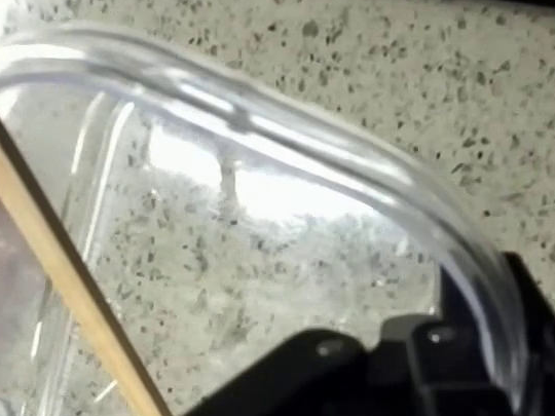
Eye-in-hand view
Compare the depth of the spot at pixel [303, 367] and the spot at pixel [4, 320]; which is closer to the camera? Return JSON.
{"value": "spot at pixel [303, 367]"}
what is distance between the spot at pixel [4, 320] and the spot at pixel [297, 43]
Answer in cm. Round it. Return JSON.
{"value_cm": 16}
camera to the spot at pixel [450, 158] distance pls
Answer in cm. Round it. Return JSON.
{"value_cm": 25}
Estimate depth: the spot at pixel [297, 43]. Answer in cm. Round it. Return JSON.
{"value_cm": 27}
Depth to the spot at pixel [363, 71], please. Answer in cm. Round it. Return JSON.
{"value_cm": 26}
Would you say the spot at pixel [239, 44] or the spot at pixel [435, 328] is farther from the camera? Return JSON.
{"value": "spot at pixel [239, 44]"}
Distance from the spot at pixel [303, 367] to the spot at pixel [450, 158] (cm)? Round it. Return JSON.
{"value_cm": 16}
